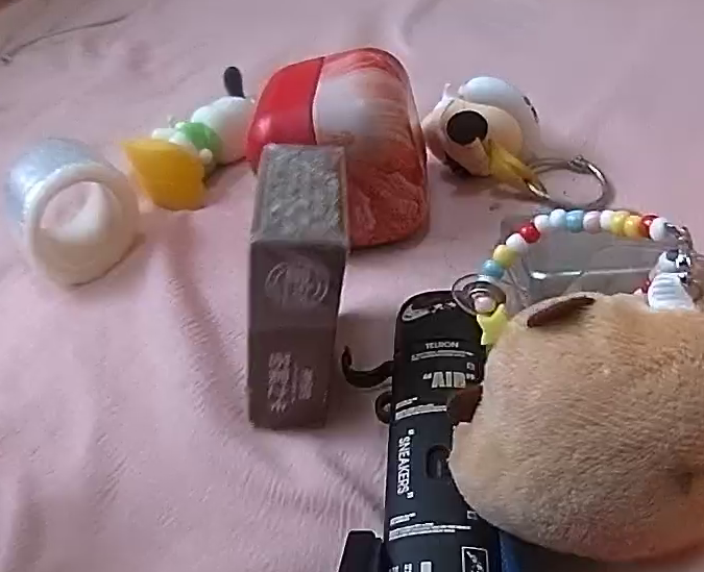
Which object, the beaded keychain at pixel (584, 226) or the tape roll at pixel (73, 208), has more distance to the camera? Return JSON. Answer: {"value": "tape roll"}
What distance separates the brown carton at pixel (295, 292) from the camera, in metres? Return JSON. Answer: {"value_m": 0.127}
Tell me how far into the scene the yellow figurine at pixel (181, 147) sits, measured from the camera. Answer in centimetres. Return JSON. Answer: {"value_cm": 23.0}
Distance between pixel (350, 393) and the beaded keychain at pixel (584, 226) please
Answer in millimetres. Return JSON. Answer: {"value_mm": 67}
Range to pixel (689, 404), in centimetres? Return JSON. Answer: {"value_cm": 7.7}
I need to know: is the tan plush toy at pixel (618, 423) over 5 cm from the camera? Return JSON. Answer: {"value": true}
